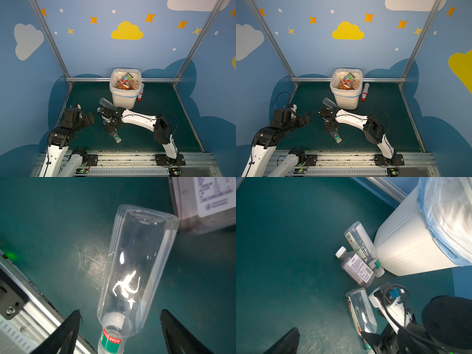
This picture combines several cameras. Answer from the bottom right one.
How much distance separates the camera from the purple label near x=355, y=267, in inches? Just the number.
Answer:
13.2
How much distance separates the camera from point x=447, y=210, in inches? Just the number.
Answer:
8.0
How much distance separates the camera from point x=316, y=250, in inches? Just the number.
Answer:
13.0
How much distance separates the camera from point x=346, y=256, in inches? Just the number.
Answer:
13.2
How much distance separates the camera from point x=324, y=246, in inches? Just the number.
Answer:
13.8
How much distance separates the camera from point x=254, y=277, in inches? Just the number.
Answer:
9.4
